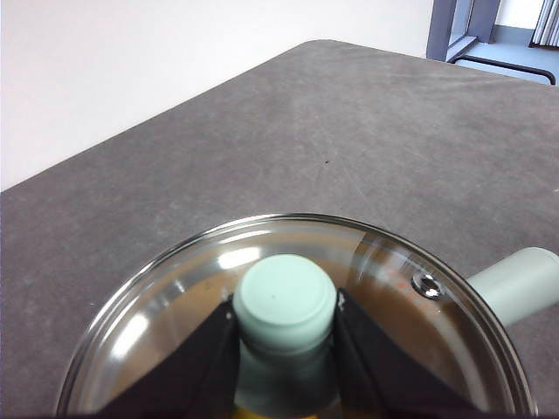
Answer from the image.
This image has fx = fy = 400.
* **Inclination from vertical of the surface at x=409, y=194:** 90 deg
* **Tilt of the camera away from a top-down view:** 49 deg
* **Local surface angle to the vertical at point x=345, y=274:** 58 deg
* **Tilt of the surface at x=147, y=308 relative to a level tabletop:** 34 deg
